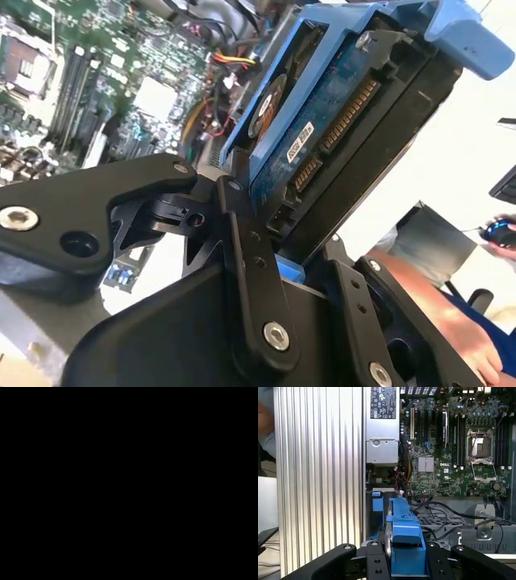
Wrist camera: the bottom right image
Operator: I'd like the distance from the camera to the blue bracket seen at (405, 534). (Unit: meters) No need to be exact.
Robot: Around 0.10 m.
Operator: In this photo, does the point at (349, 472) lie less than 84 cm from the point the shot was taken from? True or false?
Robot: true
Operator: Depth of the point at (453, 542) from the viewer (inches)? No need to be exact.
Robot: Roughly 15 in.
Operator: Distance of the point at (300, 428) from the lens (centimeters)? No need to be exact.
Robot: 48 cm.
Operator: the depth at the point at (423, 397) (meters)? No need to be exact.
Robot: I'd say 0.45 m.
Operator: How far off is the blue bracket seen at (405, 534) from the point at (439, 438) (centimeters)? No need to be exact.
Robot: roughly 41 cm
